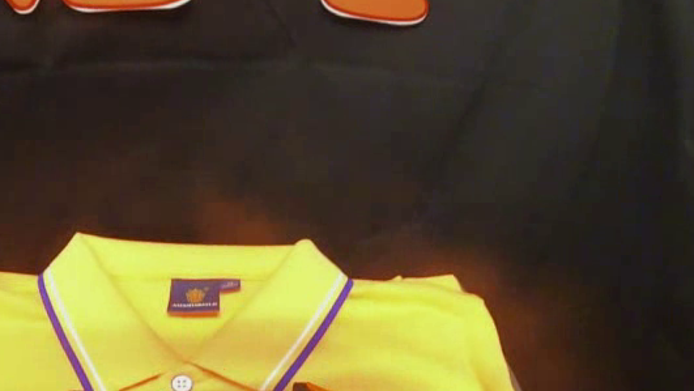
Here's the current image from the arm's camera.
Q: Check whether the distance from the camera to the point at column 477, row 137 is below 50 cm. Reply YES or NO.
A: NO
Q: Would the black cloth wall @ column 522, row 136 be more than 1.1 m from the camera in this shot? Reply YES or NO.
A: NO
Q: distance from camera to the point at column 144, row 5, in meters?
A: It's 0.408 m away.
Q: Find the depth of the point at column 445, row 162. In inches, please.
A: About 27.4 in.
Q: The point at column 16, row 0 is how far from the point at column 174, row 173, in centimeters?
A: About 35.5 cm, straight-line.
